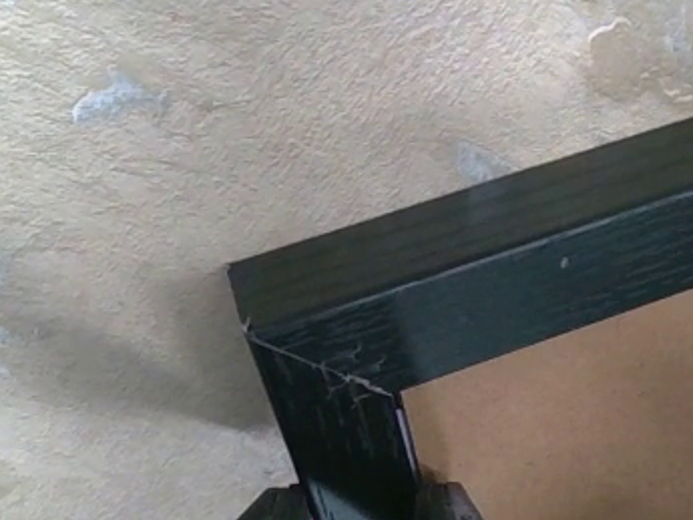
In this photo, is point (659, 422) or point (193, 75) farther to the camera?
point (659, 422)

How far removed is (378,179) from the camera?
0.474ft

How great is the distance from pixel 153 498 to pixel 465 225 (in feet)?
0.251

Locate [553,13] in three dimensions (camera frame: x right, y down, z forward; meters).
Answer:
(0.033, -0.039, 0.140)

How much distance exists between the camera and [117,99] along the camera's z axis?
13.1cm

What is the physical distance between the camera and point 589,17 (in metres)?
0.142

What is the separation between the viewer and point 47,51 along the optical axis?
0.413 feet

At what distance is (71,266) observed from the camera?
0.453 feet

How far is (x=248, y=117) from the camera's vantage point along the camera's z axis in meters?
0.136

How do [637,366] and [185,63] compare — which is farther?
[637,366]

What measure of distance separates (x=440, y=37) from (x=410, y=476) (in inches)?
2.76

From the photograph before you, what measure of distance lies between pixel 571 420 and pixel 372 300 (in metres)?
0.053

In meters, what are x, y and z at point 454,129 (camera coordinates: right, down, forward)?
(0.018, -0.021, 0.144)

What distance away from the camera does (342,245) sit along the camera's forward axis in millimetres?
140

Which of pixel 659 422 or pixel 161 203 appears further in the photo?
pixel 659 422

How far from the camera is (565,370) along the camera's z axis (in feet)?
0.492

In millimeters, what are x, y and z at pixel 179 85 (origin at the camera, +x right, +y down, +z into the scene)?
(-24, -25, 132)

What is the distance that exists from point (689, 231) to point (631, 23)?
37mm

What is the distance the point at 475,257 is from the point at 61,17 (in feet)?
0.217

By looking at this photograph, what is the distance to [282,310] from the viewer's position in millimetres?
126
